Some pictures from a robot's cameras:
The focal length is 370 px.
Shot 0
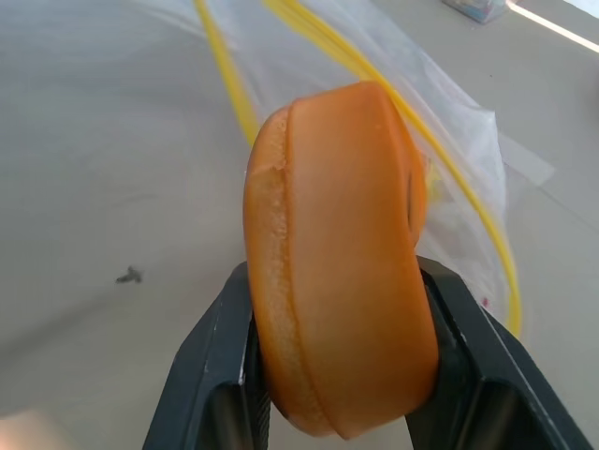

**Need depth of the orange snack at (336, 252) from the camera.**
~0.059 meters

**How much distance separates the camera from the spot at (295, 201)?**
~0.062 meters

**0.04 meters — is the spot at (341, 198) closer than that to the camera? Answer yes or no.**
No

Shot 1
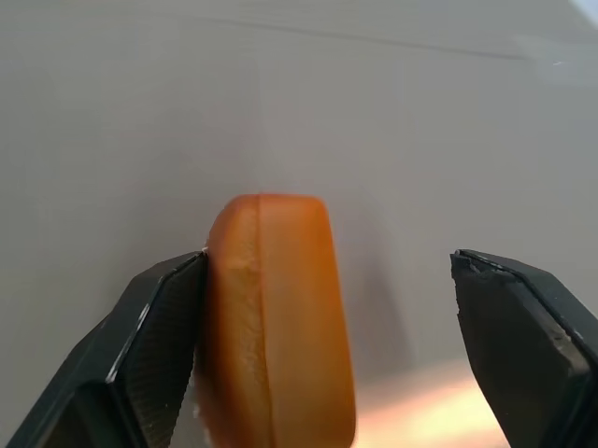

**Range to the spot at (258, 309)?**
~0.078 meters

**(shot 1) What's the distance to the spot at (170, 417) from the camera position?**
~0.068 meters

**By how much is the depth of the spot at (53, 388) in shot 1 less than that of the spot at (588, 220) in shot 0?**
0.164 meters

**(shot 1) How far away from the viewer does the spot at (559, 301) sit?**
~0.065 meters

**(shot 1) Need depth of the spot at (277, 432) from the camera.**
~0.070 meters

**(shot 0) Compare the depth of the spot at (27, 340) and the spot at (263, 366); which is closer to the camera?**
The spot at (263, 366)

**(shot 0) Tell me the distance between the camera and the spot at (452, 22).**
~0.360 meters

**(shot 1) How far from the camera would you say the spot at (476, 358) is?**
~0.083 meters

